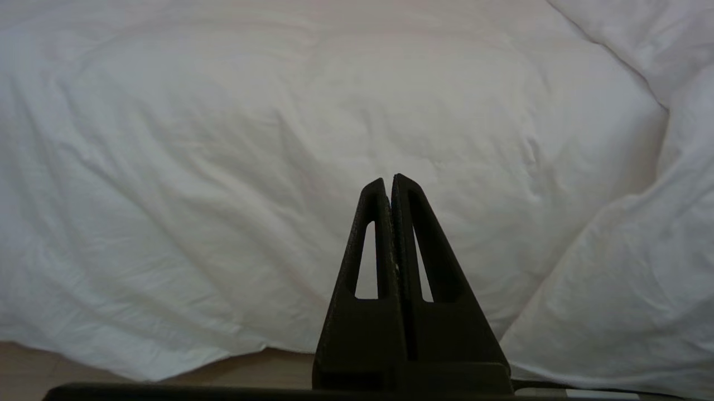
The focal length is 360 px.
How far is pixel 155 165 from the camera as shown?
0.446 metres

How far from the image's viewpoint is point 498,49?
52.5 centimetres

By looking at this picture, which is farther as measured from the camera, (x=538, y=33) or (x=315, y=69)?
(x=538, y=33)

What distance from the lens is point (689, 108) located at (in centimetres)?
36.2

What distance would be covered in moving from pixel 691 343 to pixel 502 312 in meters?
0.210

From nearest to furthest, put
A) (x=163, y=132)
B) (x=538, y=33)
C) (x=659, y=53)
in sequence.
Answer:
1. (x=163, y=132)
2. (x=659, y=53)
3. (x=538, y=33)

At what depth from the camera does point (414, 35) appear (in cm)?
55.4

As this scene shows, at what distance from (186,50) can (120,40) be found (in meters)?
0.110

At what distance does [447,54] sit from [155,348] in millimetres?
601

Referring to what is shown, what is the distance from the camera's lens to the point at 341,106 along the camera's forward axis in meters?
0.454

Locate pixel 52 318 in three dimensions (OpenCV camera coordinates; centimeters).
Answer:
(-42.0, 15.6, 49.8)

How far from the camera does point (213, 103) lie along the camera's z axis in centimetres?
44.2

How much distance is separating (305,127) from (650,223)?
38.1cm

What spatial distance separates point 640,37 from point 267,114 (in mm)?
544

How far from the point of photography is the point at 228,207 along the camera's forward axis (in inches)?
18.21

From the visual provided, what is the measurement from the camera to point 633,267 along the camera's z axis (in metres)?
0.385

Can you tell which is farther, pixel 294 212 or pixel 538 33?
pixel 538 33

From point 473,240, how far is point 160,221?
15.74 inches

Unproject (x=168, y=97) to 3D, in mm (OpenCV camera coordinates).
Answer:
(-231, -132, 444)

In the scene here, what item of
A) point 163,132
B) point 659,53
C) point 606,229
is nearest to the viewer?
point 606,229

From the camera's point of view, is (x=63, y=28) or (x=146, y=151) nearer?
(x=146, y=151)

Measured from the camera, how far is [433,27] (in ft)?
1.975

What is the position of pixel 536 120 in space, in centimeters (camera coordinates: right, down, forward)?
(21.8, -10.4, 44.8)
